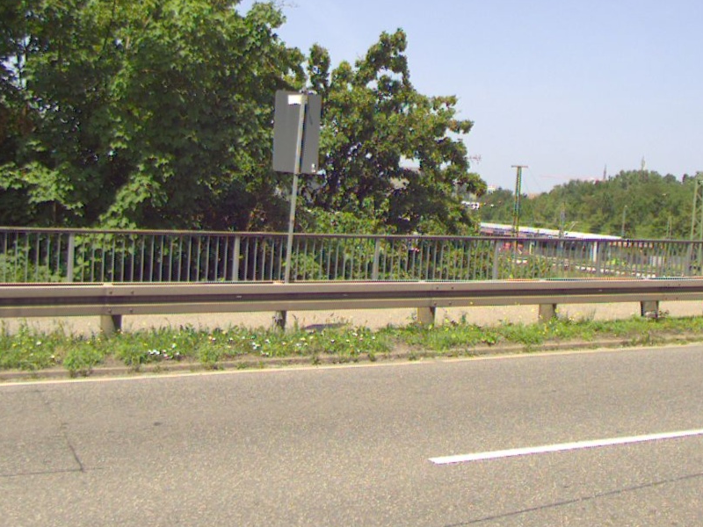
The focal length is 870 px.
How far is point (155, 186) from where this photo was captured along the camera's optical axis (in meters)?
12.7

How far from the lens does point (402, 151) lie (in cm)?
1640

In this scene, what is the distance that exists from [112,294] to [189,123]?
441 cm

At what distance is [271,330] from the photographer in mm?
9687

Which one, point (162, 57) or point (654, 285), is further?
point (654, 285)

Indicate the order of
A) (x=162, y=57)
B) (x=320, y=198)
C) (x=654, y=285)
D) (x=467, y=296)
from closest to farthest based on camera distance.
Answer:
(x=467, y=296), (x=162, y=57), (x=654, y=285), (x=320, y=198)

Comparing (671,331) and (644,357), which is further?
(671,331)

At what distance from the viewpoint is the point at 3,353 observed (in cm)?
808

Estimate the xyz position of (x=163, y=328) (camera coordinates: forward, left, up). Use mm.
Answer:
(9260, 2026, -660)

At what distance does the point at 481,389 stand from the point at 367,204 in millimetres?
8615

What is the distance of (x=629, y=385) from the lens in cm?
828

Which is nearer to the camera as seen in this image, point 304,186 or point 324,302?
point 324,302

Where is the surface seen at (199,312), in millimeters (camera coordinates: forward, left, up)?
(11381, 2029, -610)

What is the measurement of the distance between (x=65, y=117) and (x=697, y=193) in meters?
26.1

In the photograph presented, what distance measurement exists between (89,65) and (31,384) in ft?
22.0

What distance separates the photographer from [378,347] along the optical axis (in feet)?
32.1

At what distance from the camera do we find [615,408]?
24.1 ft

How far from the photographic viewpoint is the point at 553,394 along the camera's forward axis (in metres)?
7.72

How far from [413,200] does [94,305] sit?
9.39 metres

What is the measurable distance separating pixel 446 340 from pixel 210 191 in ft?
28.3

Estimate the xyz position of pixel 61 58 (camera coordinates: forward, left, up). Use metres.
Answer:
(13.60, 4.67, 3.16)

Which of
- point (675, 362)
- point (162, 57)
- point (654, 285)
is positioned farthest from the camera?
point (654, 285)

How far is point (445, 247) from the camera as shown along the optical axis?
1697 cm
